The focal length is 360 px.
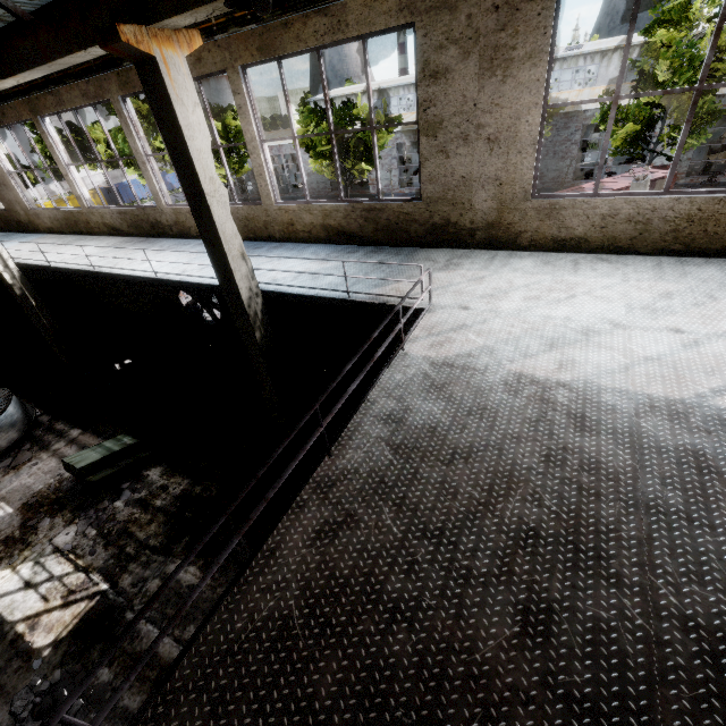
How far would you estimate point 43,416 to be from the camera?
1150 cm

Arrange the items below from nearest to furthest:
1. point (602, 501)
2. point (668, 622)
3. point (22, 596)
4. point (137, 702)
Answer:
point (668, 622) < point (602, 501) < point (137, 702) < point (22, 596)

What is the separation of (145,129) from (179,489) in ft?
123

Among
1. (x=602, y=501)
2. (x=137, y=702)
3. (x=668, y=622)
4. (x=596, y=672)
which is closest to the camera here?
(x=596, y=672)

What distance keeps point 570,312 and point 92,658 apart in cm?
915

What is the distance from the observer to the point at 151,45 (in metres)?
4.51

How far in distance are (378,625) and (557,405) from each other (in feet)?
8.43

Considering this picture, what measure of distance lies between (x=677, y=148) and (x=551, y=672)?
21.9 ft

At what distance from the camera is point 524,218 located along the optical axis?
21.3 ft

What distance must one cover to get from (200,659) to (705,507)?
3603 mm

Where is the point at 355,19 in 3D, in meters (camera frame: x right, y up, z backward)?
(-0.12, 5.62, -5.95)

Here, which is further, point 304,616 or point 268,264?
point 268,264

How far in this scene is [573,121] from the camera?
71.1ft

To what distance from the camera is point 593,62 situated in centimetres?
3534

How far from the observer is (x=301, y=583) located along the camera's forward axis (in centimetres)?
257

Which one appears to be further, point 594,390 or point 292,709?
point 594,390

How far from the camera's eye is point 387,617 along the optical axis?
2330 millimetres

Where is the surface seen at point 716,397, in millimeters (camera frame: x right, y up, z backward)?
(3329, -326, -3420)

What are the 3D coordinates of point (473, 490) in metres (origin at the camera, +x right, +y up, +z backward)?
(0.91, -1.05, -2.97)

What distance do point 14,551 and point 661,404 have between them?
1168 cm

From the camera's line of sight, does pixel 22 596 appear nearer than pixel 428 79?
No

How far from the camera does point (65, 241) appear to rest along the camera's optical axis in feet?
42.9

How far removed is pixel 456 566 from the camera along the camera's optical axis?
2521 mm
